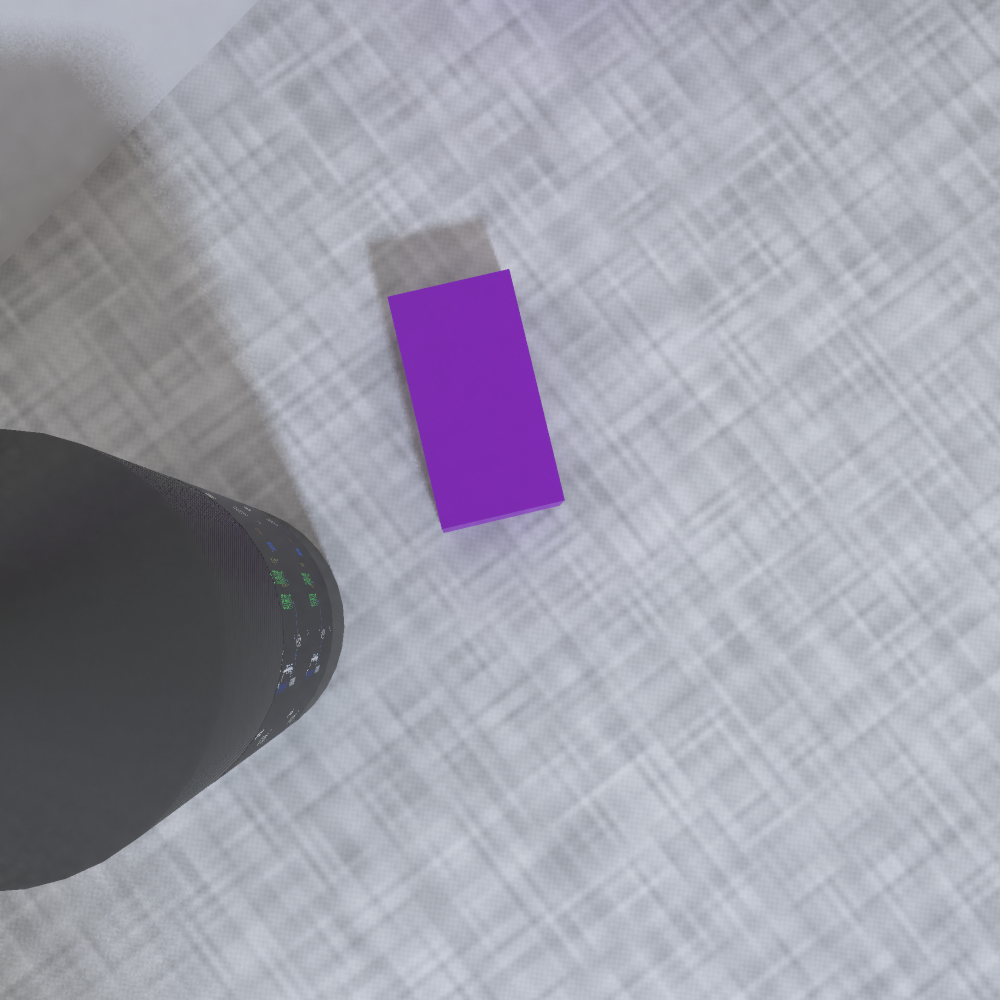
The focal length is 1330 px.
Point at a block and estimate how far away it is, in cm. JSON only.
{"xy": [476, 400], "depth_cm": 46.2}
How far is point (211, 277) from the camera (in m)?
0.49
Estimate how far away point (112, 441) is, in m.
0.49
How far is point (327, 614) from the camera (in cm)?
43.3
